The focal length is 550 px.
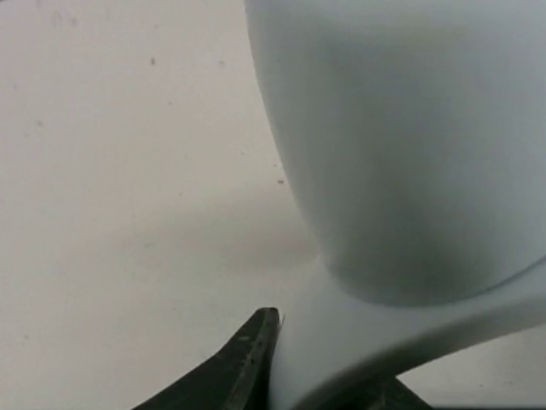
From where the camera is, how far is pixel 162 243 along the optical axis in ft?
1.101

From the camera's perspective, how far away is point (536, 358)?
0.262 meters

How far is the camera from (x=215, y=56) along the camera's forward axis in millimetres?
328

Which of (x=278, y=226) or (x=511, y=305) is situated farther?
(x=278, y=226)

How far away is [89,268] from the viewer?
1.156ft

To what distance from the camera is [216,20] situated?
0.329 meters

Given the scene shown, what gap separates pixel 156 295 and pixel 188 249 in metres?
0.036

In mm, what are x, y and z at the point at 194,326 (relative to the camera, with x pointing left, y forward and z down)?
(47, 327, 73)

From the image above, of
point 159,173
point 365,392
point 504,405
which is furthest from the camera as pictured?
point 159,173

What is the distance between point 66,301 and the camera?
358 mm

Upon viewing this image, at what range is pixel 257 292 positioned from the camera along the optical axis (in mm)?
314

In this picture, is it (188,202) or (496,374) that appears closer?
(496,374)

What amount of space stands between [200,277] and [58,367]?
11.9 cm

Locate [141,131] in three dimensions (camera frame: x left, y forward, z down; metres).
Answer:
(0.078, 0.343, -0.043)

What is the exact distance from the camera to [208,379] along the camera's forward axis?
93mm

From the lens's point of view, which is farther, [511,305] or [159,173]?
[159,173]

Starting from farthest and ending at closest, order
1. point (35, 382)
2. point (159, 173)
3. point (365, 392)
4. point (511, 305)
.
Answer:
point (35, 382) > point (159, 173) > point (365, 392) > point (511, 305)

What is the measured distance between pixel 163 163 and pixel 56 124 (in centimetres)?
8.0

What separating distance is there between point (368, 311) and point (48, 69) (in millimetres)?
352

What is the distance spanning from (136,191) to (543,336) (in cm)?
24.5

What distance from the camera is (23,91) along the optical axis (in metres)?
0.373

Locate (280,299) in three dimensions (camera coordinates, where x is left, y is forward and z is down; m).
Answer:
(-0.004, 0.311, 0.054)

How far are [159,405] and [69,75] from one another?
317 millimetres
